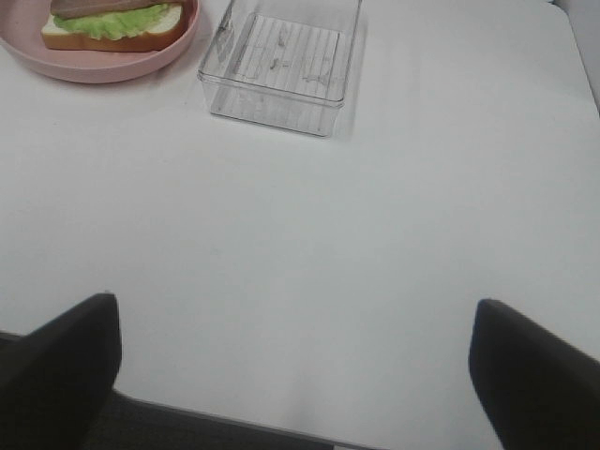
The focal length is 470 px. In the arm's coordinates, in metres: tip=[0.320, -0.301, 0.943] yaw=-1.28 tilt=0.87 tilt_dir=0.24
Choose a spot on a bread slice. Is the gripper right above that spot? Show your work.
Bread slice: at (159, 37)
Going straight down, the gripper lands at: (272, 413)
Offset right in the picture ≈ -0.121 m
Offset up in the picture ≈ 0.346 m
Picture right, in the arm's axes = (cos(yaw), sin(yaw)) = (cos(-1.28), sin(-1.28)) = (0.287, -0.958)
Picture up, in the arm's axes = (-sin(yaw), cos(yaw)) = (0.958, 0.287)
Move = offset right × picture right + offset up × picture up = -0.121 × (0.287, -0.958) + 0.346 × (0.958, 0.287) = (0.297, 0.215) m
Goal = tip + move = (0.320, -0.301) + (0.297, 0.215) = (0.617, -0.086) m
Length of the move = √(0.297² + 0.215²) = 0.367 m
Lined up (within 0.02 m)? 0.367 ≥ 0.02, so no
